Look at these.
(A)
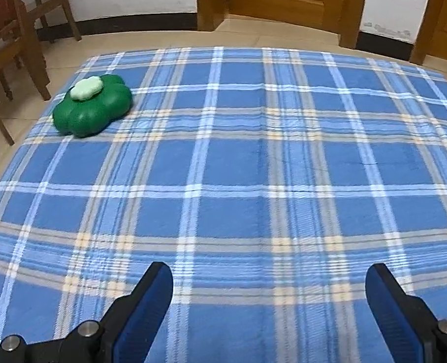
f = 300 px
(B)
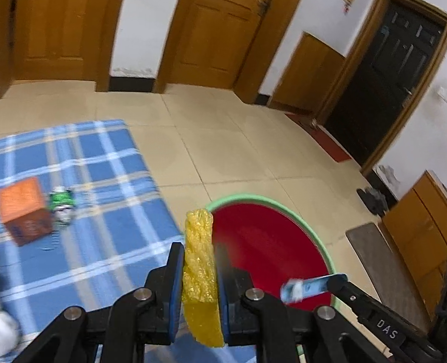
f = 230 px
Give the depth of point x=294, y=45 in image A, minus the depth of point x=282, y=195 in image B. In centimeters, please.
27.2
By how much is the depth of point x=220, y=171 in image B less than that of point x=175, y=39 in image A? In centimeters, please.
44.5
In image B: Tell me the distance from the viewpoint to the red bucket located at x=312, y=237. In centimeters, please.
35.8
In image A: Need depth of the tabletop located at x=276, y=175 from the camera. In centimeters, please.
24.8
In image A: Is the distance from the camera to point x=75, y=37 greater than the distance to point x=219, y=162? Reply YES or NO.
YES.
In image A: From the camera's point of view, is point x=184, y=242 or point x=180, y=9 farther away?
point x=180, y=9
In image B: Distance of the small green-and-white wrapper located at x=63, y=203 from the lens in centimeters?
20.0
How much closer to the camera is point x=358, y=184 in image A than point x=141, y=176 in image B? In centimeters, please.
5.2
